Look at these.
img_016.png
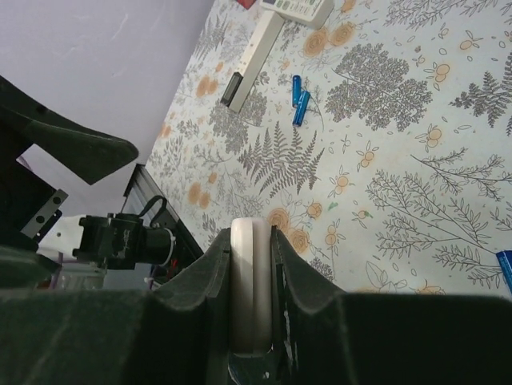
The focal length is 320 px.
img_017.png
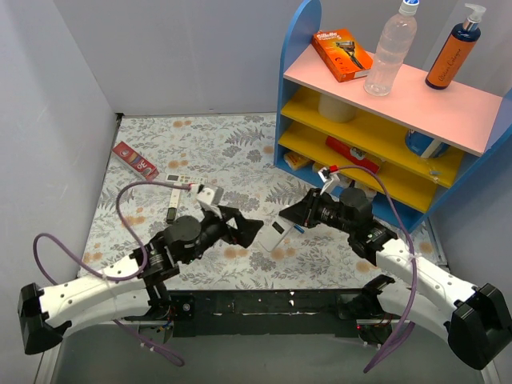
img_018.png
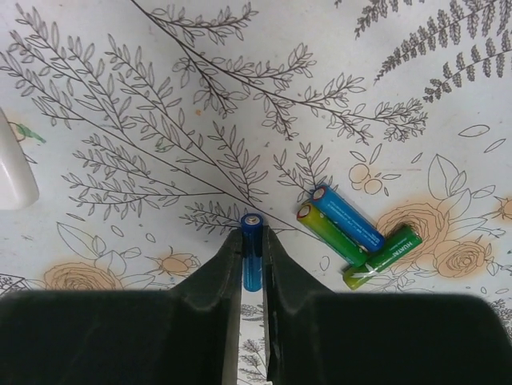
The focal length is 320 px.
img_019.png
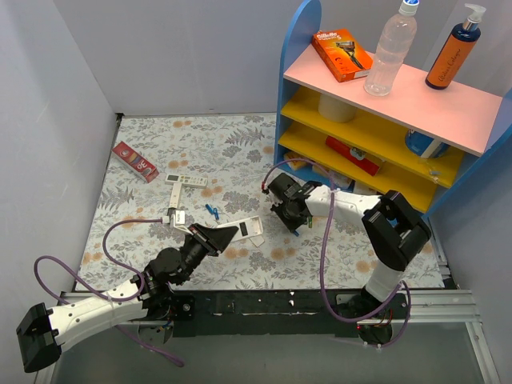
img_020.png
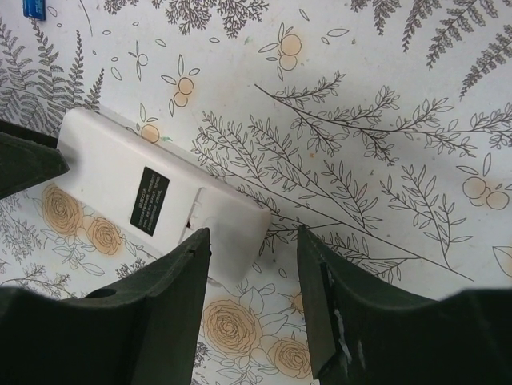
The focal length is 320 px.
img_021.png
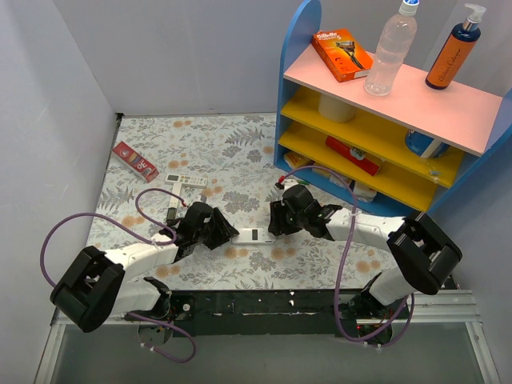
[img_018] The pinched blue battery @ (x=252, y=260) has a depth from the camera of 5.9 inches.
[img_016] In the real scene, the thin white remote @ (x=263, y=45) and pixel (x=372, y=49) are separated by 7.2 inches, point to point.
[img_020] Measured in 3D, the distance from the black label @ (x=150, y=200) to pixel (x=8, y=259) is 6.9 inches.
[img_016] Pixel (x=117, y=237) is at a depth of 17.9 inches.
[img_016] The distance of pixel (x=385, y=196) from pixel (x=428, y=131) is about 2.6 inches.
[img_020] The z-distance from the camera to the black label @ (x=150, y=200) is 6.8 inches.
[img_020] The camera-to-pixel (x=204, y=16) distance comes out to 6.3 inches.
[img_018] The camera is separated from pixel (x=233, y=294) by 3.6 inches.
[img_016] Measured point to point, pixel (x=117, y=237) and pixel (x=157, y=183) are 9.3 inches apart.
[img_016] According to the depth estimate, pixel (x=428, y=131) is 10.7 inches from the camera.
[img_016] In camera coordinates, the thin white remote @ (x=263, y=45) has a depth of 18.2 inches.
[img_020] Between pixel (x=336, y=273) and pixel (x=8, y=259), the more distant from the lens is pixel (x=8, y=259).
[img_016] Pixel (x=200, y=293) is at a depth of 3.0 inches.
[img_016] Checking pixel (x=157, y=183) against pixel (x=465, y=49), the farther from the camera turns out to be pixel (x=157, y=183).
